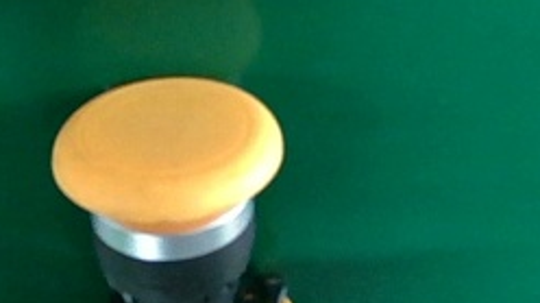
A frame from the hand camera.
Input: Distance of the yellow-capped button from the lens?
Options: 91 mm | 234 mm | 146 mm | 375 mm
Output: 146 mm
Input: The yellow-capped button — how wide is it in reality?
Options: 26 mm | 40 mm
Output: 40 mm
